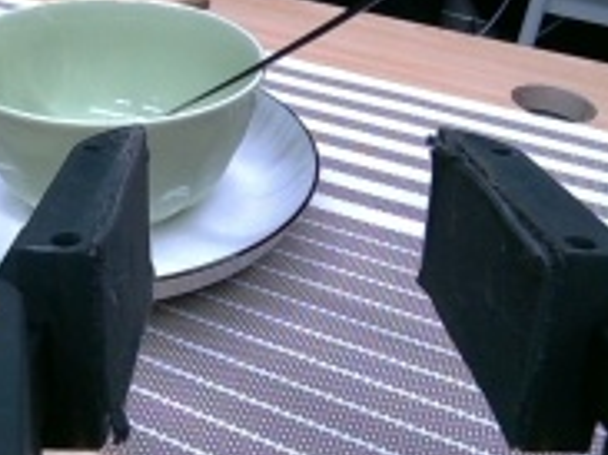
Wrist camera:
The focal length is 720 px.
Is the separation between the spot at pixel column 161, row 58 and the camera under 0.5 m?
yes
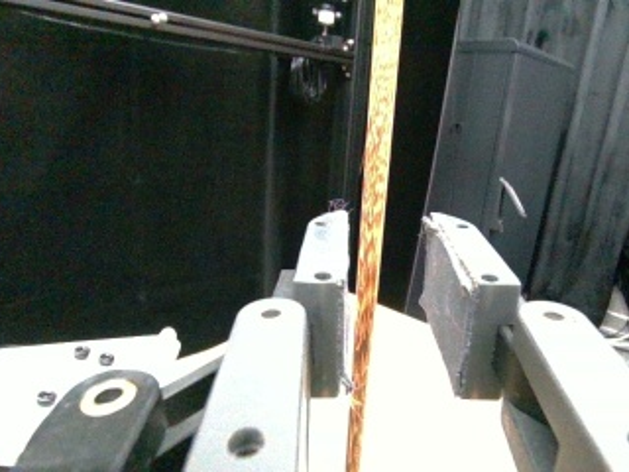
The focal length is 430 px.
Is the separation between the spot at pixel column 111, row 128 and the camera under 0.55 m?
no
